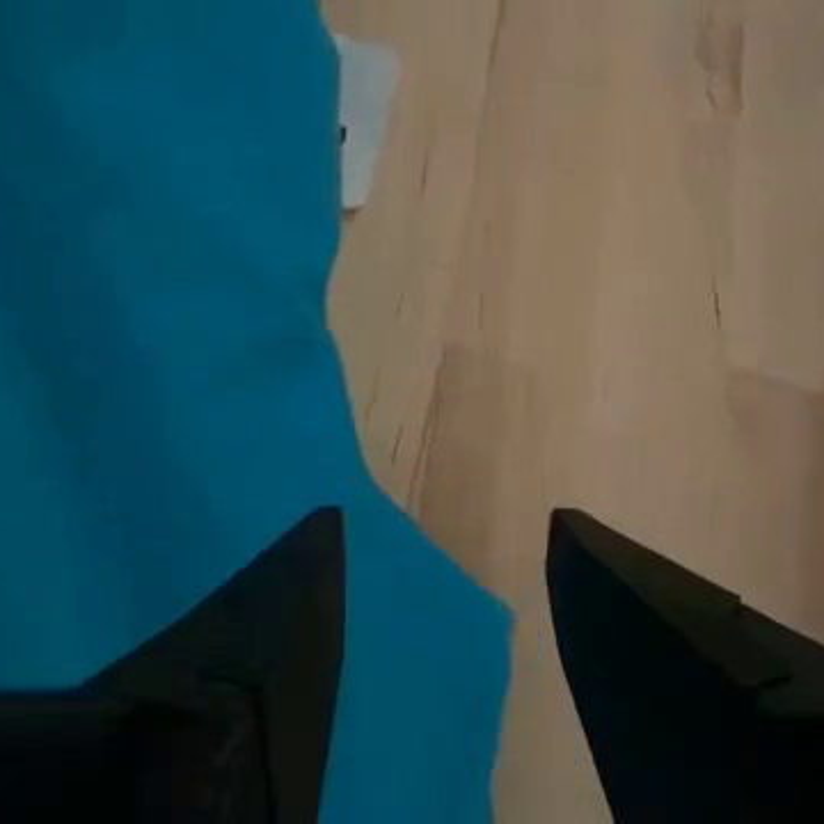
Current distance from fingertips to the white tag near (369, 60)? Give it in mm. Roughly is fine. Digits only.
159

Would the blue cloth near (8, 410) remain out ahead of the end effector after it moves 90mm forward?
No

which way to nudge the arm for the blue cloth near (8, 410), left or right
left

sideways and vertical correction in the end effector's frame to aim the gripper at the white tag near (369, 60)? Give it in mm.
left by 19, up by 80

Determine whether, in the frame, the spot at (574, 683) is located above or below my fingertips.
Below

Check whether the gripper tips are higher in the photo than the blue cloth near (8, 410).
No

